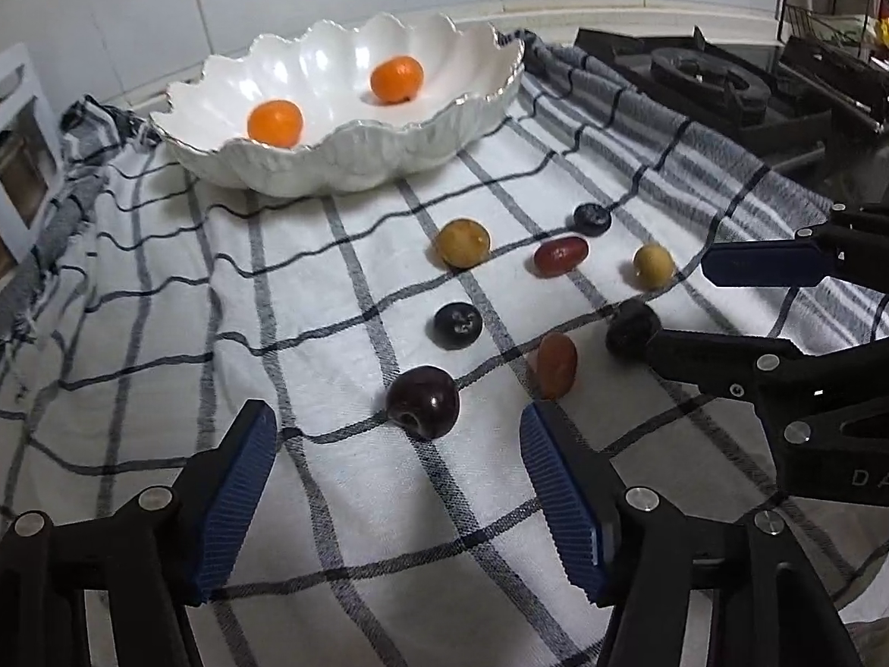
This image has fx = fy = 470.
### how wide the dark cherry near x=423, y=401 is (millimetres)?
29 mm.

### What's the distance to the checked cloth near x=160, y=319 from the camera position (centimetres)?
24.3 cm.

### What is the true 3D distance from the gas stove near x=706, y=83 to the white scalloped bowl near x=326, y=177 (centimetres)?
31.7 cm.

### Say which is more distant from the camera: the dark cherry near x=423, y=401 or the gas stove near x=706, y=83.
The gas stove.

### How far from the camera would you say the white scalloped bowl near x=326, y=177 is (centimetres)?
25.8 cm.

